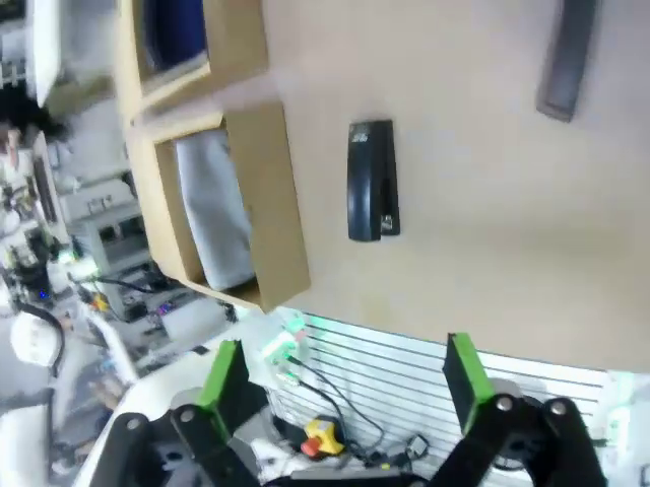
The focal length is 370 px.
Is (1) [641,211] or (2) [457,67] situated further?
(2) [457,67]

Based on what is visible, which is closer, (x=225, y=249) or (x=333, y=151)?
(x=333, y=151)

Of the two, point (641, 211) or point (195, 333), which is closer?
point (641, 211)

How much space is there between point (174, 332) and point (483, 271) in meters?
2.289

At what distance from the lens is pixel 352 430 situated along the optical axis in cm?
78.7

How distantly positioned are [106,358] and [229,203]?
256.9 cm

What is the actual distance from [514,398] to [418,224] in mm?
279

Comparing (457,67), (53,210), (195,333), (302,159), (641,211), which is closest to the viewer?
(641,211)

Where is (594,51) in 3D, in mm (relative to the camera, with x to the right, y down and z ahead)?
(211, -157, 201)

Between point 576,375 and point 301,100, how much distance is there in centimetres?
52.4

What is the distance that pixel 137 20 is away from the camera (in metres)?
0.420

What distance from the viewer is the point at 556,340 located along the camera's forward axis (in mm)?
306

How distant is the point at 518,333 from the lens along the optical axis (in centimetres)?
33.1

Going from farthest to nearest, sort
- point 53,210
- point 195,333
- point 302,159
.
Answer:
1. point 195,333
2. point 53,210
3. point 302,159

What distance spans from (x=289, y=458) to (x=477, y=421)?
90.6cm

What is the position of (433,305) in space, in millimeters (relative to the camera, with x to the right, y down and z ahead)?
(117, 60, 386)

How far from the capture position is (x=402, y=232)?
0.379m

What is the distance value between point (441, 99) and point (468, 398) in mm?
275

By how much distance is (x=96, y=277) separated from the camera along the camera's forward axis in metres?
1.852

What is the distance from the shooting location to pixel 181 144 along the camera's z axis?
44.4 cm

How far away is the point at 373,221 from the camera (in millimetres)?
344

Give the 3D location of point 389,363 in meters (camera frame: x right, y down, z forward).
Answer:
(0.117, 0.208, 0.647)

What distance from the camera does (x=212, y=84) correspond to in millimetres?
407
